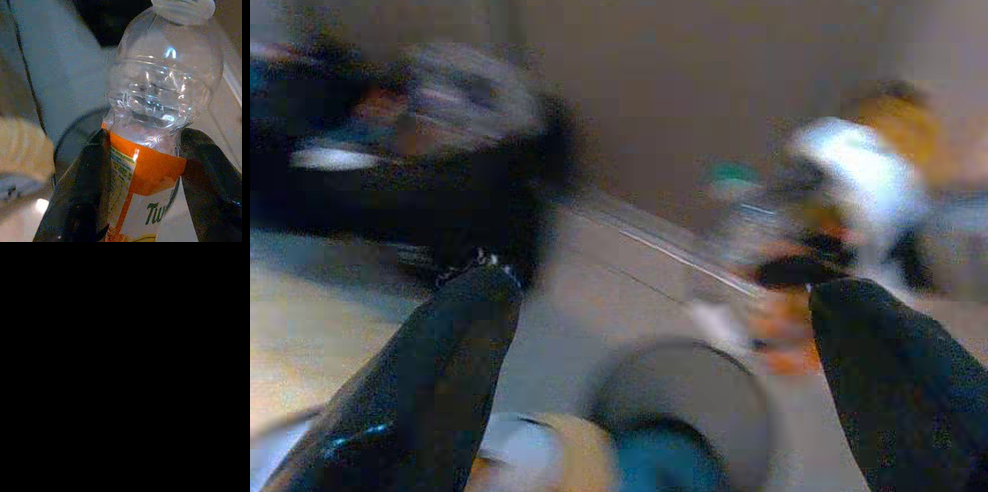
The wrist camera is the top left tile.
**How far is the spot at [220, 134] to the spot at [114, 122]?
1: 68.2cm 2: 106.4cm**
1

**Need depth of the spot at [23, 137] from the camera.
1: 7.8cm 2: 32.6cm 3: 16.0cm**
2

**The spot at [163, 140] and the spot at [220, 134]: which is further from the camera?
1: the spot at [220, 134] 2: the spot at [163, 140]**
1

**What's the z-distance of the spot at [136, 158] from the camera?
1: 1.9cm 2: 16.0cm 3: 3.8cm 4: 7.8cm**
4

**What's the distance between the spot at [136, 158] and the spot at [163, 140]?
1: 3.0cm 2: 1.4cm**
2

